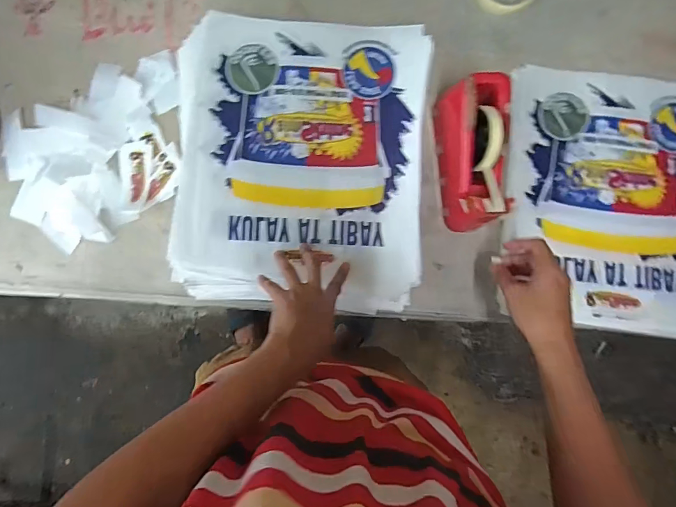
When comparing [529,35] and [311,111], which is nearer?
[311,111]

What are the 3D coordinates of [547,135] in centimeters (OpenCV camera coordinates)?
(32.0, -18.4, 66.6)

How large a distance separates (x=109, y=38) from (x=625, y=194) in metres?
0.834

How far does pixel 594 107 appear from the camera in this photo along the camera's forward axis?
0.678 m

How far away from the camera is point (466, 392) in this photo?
144.8cm

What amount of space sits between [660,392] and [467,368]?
23.14 inches

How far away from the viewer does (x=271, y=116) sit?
580mm

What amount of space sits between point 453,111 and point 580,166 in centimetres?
23.7

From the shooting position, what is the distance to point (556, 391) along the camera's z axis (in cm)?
46.4

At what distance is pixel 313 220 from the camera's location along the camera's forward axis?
1.899 feet

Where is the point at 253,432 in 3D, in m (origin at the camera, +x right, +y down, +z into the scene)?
(-0.085, 0.175, 0.400)

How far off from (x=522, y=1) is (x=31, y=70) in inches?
30.29

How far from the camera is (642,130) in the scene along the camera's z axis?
682mm

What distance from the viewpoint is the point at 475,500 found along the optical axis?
387mm

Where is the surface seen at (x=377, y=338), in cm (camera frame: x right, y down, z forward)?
(12.2, 27.8, 137.9)

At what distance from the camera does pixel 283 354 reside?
0.418 metres

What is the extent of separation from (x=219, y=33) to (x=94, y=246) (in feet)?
1.204

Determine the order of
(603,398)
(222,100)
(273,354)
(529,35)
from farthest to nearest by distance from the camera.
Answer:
1. (603,398)
2. (529,35)
3. (222,100)
4. (273,354)

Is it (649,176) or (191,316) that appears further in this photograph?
(191,316)

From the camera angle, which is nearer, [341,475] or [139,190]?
[341,475]

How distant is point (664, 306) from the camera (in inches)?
25.96

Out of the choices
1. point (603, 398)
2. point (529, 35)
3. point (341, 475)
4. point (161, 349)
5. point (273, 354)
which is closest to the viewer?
point (341, 475)

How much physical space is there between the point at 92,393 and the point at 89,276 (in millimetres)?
976
